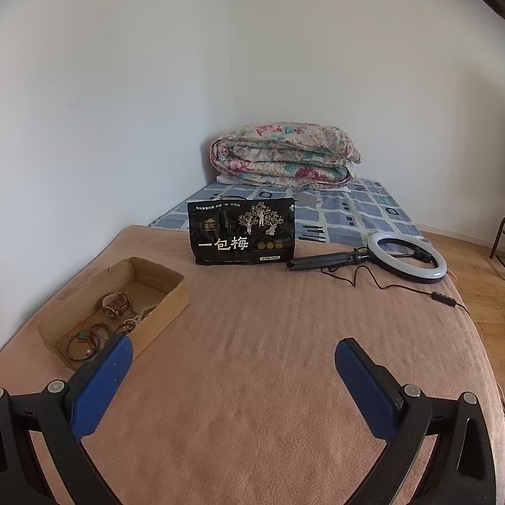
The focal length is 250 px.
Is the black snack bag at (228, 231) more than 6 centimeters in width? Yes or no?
yes
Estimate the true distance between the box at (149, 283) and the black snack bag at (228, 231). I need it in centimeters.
20.8 centimeters
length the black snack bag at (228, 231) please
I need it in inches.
It's 9.2 inches long.
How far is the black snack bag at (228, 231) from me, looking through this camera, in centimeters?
Close to 54.0 centimeters.
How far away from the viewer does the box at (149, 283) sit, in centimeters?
50.2 centimeters from the camera.
